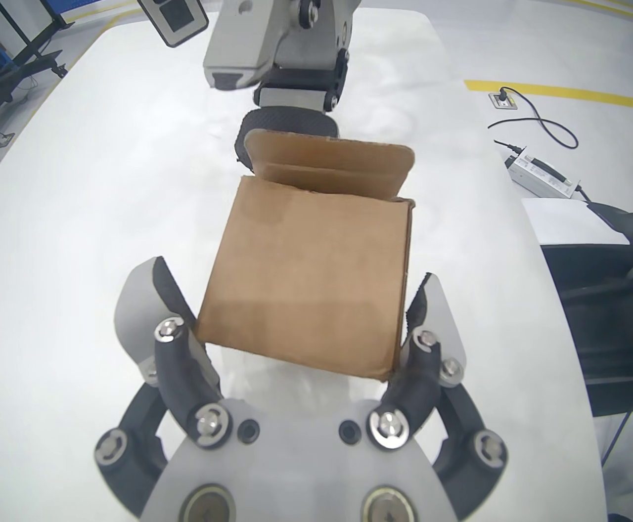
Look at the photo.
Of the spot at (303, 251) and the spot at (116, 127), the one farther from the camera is the spot at (116, 127).
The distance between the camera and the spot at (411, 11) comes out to 375 millimetres.
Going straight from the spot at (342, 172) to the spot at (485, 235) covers 170 millimetres.
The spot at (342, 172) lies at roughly 106 millimetres from the camera.
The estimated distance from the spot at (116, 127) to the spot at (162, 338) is 328 millimetres.
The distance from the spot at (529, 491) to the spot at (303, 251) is 203 millimetres.
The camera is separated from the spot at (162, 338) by 75 millimetres.
